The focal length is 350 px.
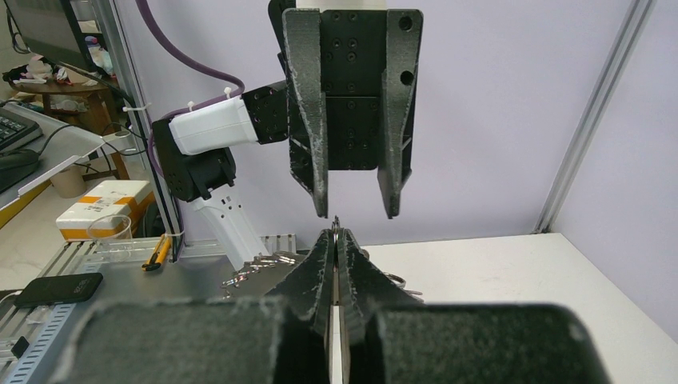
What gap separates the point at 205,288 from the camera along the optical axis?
2.503ft

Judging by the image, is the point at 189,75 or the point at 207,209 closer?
the point at 207,209

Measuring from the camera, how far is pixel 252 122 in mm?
389

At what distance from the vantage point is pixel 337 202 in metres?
0.872

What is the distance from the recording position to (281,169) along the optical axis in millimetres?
810

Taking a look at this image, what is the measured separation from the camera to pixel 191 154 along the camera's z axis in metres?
0.494

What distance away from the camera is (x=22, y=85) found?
6.879 feet

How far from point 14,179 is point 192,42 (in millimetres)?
358

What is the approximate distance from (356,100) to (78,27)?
467mm

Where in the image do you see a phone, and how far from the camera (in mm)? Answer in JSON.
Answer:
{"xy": [60, 289], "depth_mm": 732}

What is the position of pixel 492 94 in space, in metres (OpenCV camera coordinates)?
(0.339, -0.221, 0.759)

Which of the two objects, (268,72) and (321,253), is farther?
(268,72)

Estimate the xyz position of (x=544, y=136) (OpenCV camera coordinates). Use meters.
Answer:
(0.498, -0.142, 0.832)

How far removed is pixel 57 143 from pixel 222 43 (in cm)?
31.9

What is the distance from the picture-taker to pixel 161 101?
0.684 meters

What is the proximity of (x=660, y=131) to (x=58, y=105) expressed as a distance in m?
3.034

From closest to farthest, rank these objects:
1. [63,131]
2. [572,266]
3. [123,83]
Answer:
[63,131], [123,83], [572,266]

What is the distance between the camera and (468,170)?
2.819ft
